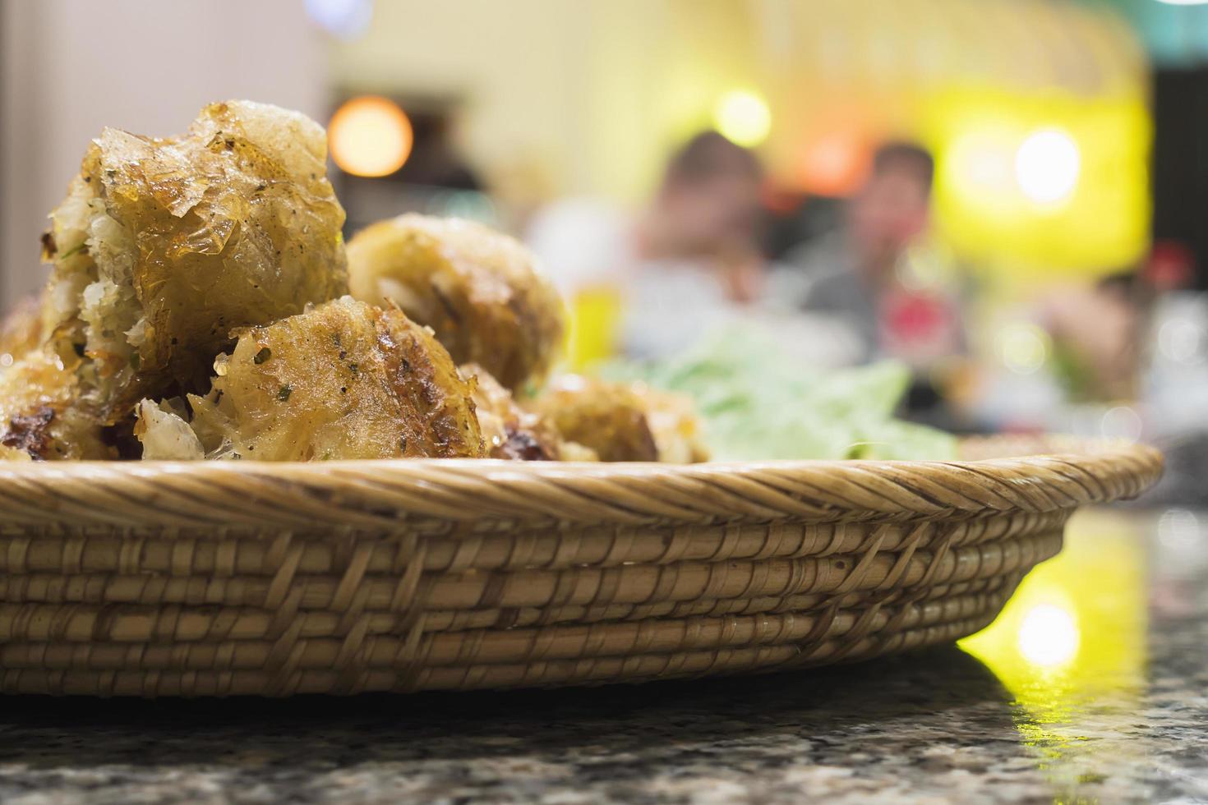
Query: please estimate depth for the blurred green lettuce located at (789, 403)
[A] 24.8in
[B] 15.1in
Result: A
